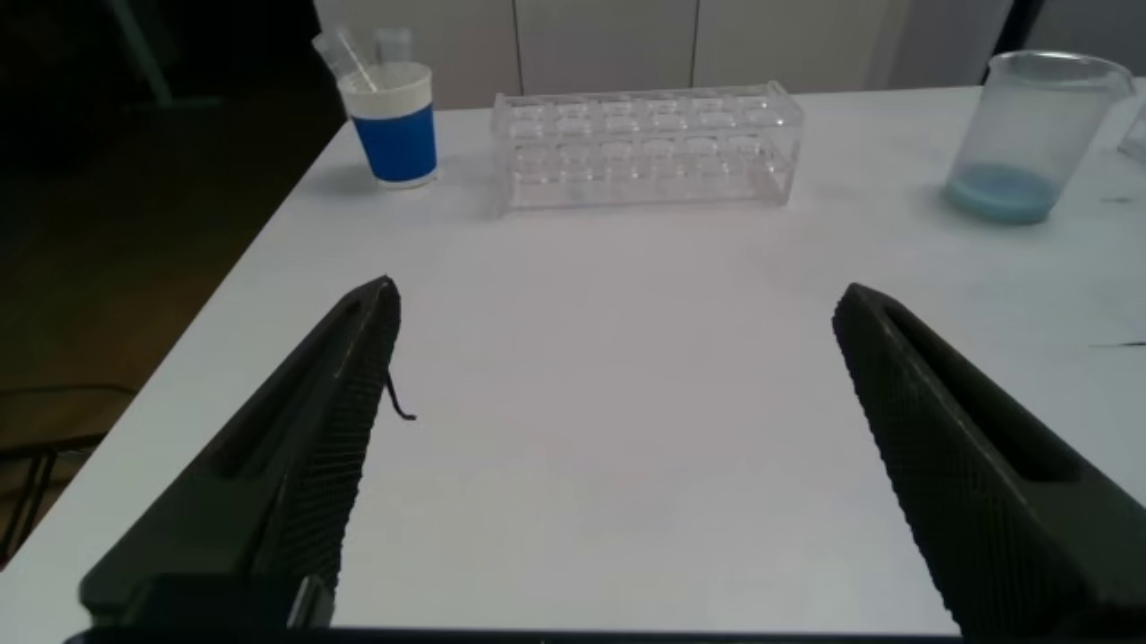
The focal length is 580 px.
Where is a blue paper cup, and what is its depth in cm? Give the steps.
Location: (391, 110)
Endpoints: (383, 65), (392, 186)
Span in the image = sqrt((392 - 383)^2 + (186 - 65)^2) = 121 px
Actual span ≈ 10.4 cm
Distance from the camera = focal length * actual span / span in the image = 580 * 10.4 / 121 = 49.9 cm
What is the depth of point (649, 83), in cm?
133.1
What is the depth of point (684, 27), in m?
1.258
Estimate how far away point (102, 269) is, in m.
1.891
